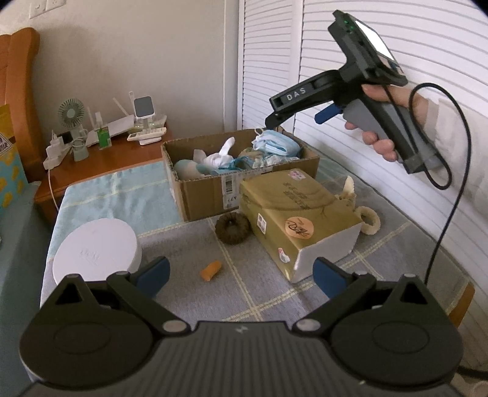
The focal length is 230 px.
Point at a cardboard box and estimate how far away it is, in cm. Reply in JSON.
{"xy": [299, 221], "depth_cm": 22.8}
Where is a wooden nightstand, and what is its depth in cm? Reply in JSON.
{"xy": [124, 154], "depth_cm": 61.9}
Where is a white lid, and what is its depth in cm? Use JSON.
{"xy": [102, 247], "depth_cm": 18.2}
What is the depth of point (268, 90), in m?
0.722
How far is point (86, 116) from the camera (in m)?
0.728
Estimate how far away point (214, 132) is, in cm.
105.6
